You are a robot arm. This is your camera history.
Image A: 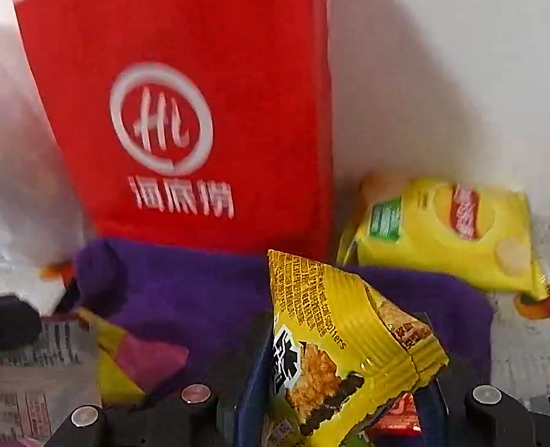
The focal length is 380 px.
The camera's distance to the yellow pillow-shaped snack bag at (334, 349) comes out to 8.1 cm.
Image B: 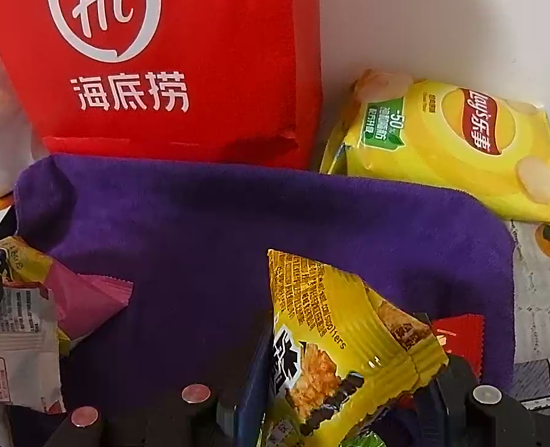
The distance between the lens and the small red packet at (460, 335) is 15.6 cm.
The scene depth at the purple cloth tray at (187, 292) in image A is 32.6 cm.
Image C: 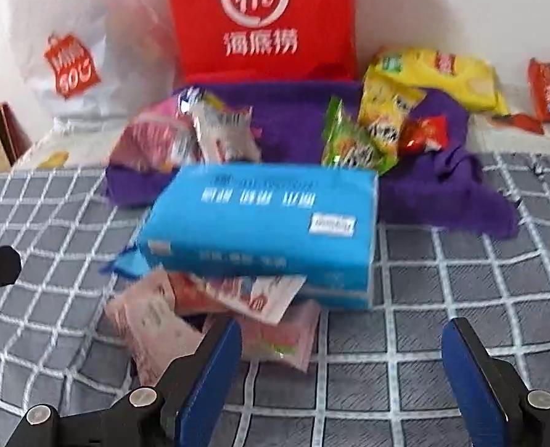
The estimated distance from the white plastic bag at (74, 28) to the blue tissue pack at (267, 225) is 40.5 cm.
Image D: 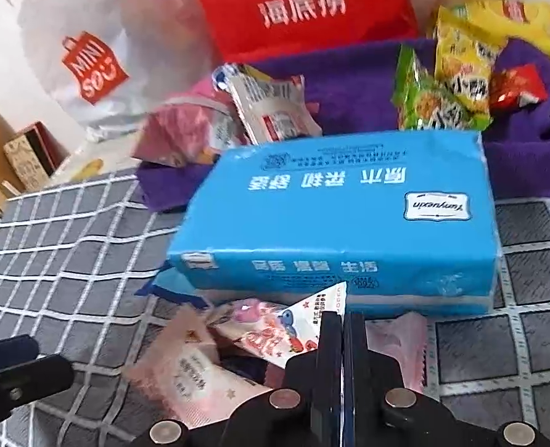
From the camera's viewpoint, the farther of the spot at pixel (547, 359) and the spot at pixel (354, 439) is the spot at pixel (547, 359).
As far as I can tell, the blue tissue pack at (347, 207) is 16.3 cm from the camera.
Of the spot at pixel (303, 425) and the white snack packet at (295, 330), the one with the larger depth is the white snack packet at (295, 330).
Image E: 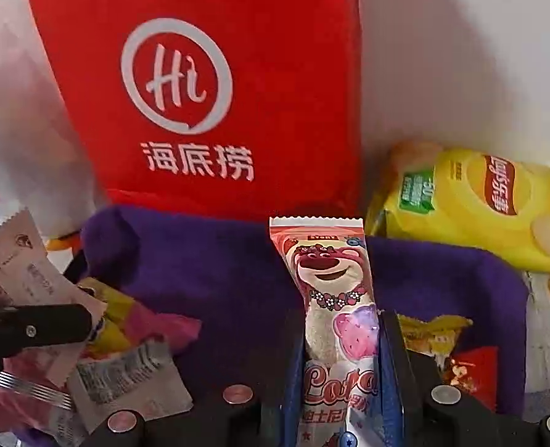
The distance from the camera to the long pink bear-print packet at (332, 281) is 12.2 cm.
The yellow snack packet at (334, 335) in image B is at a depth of 8.3 cm.
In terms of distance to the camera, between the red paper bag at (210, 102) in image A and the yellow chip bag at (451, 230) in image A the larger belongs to the yellow chip bag.
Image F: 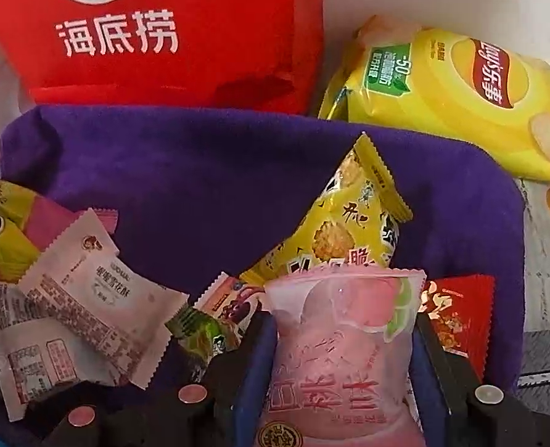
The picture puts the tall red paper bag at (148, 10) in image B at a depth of 17.1 cm.
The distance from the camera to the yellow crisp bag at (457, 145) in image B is 23.0 cm.
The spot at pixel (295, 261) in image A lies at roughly 11.7 cm from the camera.
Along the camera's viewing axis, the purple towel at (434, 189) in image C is 26.8 cm out.
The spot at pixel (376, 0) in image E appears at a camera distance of 25.3 cm.
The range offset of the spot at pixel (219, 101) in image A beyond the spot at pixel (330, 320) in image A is 14.1 cm.
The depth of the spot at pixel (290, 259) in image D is 16.2 cm.
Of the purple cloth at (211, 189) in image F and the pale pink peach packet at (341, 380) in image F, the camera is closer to the pale pink peach packet.
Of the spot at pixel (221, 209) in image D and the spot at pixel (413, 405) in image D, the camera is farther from the spot at pixel (221, 209) in image D.
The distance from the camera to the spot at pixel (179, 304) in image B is 22.0 cm.
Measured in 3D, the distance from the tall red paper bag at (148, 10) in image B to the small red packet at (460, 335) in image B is 22.6 cm.
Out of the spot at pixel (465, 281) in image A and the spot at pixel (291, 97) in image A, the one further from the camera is the spot at pixel (465, 281) in image A.
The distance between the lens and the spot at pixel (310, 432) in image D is 7.2 cm.
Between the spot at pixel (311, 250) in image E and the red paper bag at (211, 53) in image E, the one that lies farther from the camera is the red paper bag at (211, 53) in image E.
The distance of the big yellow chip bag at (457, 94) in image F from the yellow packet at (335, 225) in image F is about 13.0 cm.
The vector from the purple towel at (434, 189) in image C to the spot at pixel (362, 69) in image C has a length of 32.7 cm.
